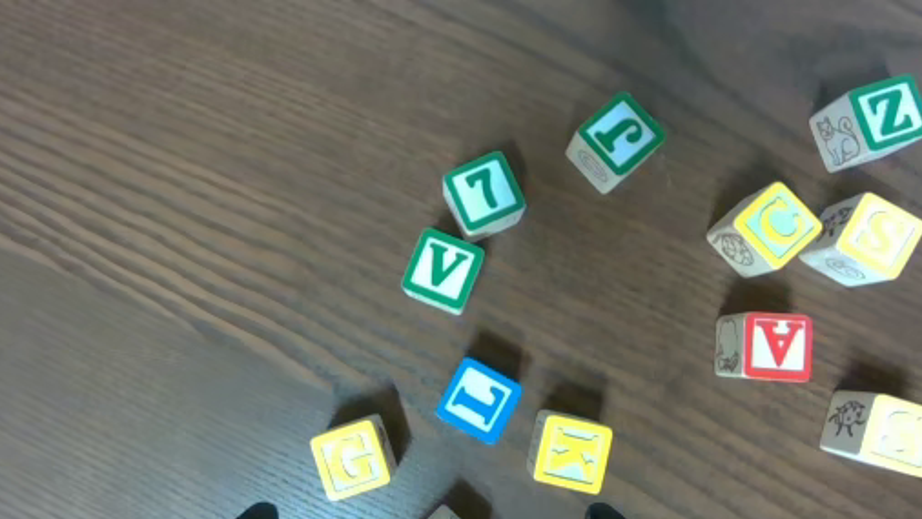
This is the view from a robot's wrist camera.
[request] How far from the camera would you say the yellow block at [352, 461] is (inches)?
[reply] 10
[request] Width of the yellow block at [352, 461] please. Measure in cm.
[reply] 3
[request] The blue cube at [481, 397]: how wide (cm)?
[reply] 3
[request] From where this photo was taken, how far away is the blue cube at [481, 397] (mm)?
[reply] 264
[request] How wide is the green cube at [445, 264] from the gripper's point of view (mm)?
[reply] 29
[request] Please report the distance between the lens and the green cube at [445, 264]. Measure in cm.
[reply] 27
